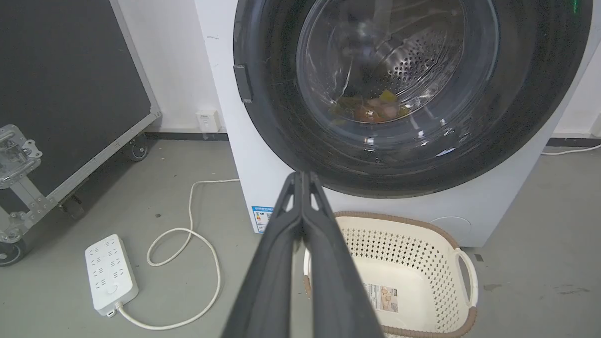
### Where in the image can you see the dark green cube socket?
I don't see a dark green cube socket.

